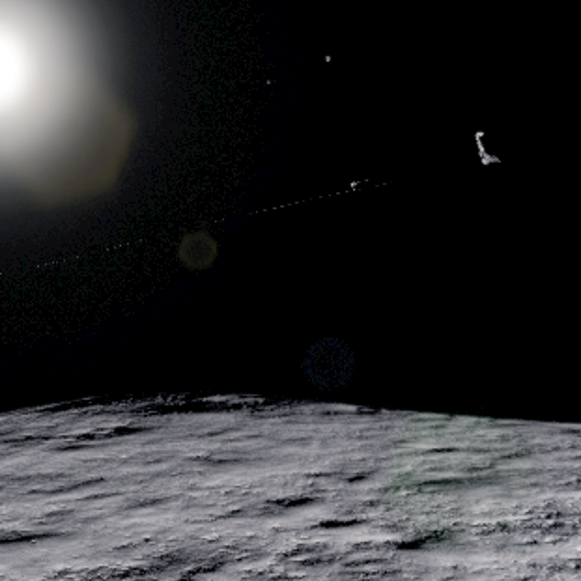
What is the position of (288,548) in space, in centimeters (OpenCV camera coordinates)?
(-4, 292, 655)

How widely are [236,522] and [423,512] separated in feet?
7.73

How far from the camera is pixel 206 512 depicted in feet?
26.2

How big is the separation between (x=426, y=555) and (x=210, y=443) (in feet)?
23.3

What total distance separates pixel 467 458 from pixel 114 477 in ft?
20.1

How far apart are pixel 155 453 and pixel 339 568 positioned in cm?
690

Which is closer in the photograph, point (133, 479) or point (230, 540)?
point (230, 540)

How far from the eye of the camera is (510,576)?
5500 mm

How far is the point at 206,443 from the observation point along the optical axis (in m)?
12.5

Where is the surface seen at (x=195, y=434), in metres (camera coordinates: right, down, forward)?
(-2.23, 3.43, 13.50)

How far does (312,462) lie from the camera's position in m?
10.5

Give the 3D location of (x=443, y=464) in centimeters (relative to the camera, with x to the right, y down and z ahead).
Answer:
(247, 295, 993)

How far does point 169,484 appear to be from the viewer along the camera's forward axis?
31.9ft

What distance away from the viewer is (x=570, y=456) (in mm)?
9960

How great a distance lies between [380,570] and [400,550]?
59cm

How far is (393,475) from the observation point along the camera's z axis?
30.8ft

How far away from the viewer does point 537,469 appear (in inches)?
367

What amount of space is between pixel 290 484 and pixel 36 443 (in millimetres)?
7734

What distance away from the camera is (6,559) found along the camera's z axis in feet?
22.0
